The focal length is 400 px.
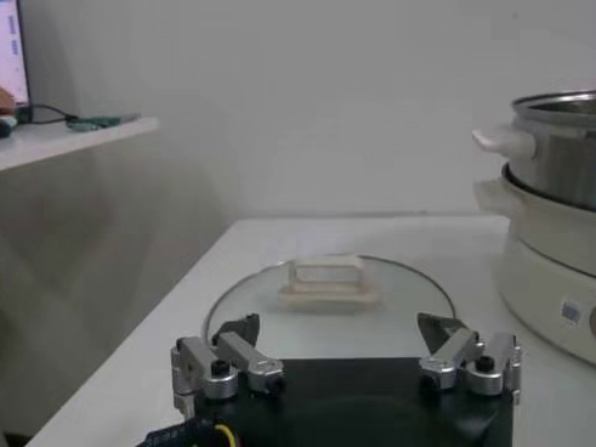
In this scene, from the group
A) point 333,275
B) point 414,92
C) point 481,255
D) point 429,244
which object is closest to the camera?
point 333,275

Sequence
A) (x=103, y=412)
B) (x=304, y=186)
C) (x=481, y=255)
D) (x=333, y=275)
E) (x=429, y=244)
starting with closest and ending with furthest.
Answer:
(x=103, y=412), (x=333, y=275), (x=481, y=255), (x=429, y=244), (x=304, y=186)

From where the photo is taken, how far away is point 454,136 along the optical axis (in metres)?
0.673

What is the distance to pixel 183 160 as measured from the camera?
0.797 metres

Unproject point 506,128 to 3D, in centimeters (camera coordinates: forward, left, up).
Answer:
(37.7, -20.4, 9.3)

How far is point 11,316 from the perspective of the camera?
1.057 metres

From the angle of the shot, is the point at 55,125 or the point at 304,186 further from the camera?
the point at 304,186

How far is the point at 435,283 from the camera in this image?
49.3 cm

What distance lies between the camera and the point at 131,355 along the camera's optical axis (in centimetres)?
42.8

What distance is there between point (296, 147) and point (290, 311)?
36.3 cm

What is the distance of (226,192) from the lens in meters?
0.803

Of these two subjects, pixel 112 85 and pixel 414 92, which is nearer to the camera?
pixel 414 92

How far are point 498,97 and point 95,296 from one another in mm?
959

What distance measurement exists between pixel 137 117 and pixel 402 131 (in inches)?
17.53

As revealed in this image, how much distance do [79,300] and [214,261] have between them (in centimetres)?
55.4

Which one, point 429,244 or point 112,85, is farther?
point 112,85

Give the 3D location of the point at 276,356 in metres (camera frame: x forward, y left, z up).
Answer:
(0.401, 0.021, -0.133)

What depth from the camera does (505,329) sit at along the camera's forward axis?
1.327ft

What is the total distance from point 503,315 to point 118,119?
588mm

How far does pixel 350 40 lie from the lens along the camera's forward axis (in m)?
0.655

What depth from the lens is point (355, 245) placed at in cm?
63.2

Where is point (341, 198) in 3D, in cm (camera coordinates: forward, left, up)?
(75.7, -8.4, 4.7)

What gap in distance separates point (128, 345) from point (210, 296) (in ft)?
0.379
